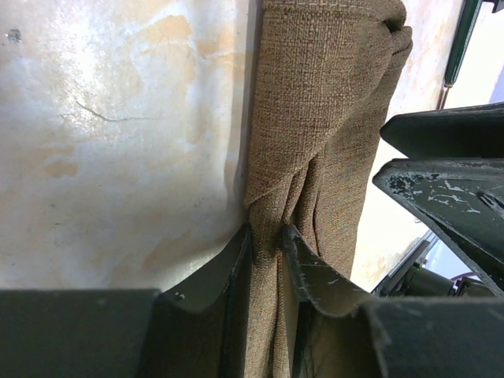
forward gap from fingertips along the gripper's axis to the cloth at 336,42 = 0.028m
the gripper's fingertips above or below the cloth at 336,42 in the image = below
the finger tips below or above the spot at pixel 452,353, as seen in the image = above
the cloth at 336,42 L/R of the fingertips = right
